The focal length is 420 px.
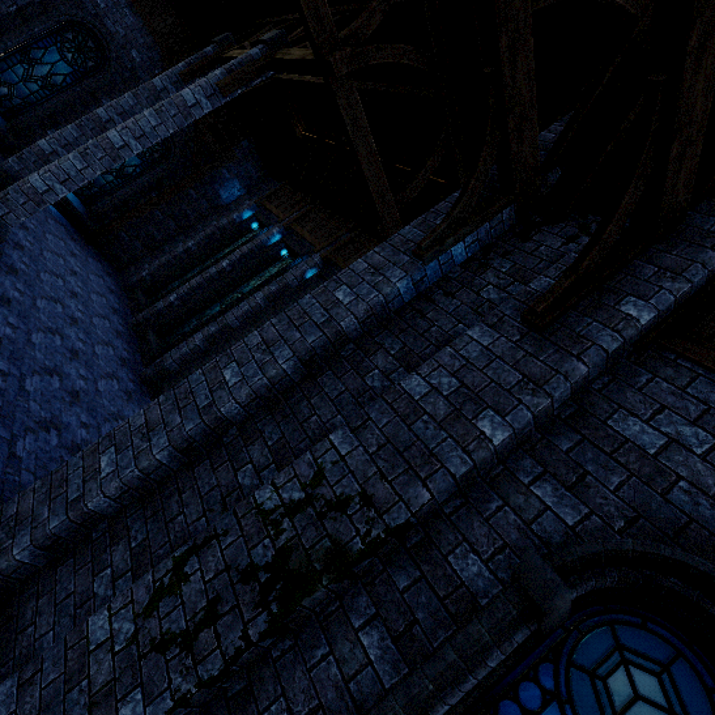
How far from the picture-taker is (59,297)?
9.98 m

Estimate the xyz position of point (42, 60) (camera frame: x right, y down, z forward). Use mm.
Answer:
(-9481, -8960, 12916)

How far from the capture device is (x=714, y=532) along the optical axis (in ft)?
7.78

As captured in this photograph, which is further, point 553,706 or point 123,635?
point 123,635

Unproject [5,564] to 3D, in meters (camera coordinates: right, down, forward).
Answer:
(-3.23, 1.90, 3.97)

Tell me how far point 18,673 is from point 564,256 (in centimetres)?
578

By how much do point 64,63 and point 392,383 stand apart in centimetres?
1607

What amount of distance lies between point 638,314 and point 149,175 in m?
16.7

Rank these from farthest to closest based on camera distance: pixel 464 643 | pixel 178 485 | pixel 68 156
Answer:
pixel 68 156 > pixel 178 485 > pixel 464 643

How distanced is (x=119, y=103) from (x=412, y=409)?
40.5ft

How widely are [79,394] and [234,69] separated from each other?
702 centimetres

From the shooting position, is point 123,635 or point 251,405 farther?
point 251,405

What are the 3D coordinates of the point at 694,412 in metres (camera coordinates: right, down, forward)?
(2.34, 0.38, 2.82)

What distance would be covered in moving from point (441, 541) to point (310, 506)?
0.98 meters

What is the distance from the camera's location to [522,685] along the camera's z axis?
2.61 m

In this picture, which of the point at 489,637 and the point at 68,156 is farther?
the point at 68,156

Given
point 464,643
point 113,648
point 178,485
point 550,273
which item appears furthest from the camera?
point 178,485

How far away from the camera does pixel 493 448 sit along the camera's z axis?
116 inches

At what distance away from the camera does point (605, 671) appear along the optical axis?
2504mm

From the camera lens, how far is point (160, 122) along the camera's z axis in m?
8.37

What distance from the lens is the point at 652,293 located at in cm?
321

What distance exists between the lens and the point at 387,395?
3.54 meters

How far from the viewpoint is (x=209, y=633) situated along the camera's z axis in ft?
9.25
